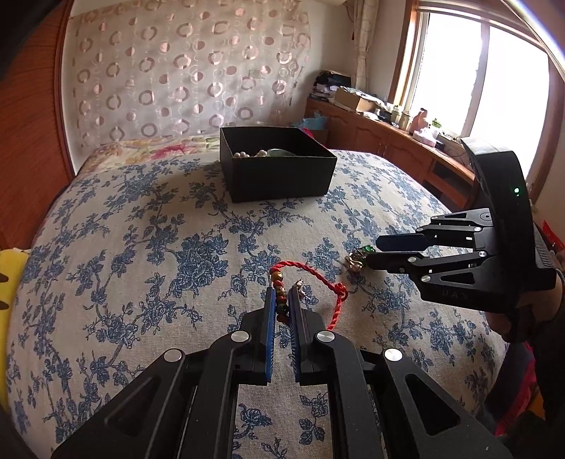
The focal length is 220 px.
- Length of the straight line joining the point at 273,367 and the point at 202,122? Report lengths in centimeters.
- That's roughly 216 centimeters.
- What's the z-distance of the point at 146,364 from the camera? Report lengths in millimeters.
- 107 millimeters.
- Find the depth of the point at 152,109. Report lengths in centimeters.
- Around 144 centimeters.
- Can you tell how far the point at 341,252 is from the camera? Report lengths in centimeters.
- Estimated at 21 centimeters.
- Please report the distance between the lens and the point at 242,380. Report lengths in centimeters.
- Close to 6 centimeters.
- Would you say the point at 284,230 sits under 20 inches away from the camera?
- yes
